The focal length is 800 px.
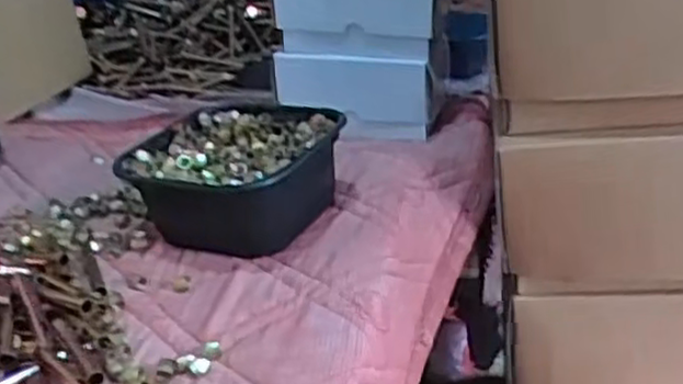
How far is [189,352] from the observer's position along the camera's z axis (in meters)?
0.57

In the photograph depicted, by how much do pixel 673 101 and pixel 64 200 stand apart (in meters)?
0.58

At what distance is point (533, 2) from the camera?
750mm

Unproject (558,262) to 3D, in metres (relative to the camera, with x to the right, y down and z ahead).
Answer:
(0.215, 0.070, 0.772)

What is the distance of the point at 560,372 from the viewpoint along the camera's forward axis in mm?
825

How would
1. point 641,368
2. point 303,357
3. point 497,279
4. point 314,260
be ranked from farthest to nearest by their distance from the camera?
1. point 497,279
2. point 641,368
3. point 314,260
4. point 303,357

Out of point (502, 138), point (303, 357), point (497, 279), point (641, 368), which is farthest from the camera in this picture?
point (497, 279)

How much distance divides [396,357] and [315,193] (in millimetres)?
176

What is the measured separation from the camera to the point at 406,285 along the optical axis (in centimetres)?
67.2

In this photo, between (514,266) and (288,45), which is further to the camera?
(288,45)

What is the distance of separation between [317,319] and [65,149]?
19.23 inches

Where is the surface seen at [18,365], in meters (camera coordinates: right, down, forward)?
(-0.218, 0.119, 0.558)

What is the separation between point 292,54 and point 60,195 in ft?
0.91

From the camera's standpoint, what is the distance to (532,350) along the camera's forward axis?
0.82 metres

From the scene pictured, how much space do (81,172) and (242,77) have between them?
31.0cm

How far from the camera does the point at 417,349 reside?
66.1 cm

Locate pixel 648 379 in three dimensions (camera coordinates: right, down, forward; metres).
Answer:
(0.326, 0.198, 0.811)

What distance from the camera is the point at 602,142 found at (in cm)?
71.6

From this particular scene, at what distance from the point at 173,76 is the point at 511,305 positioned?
1.935 feet

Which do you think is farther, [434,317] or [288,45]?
[288,45]

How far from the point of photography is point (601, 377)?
0.82 m

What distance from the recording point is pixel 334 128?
707mm

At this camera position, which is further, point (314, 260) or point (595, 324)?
point (595, 324)
